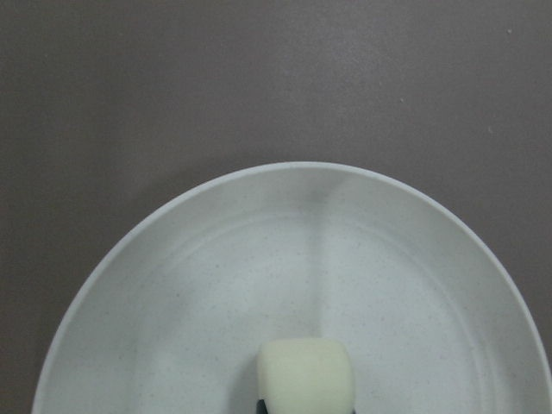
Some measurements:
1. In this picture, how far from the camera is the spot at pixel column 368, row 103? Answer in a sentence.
The camera is 20.8 centimetres from the spot at pixel column 368, row 103.
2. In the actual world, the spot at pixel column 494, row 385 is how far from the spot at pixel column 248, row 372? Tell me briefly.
About 10.9 centimetres, straight-line.
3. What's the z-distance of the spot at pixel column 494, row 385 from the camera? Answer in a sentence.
Its depth is about 17.8 centimetres.
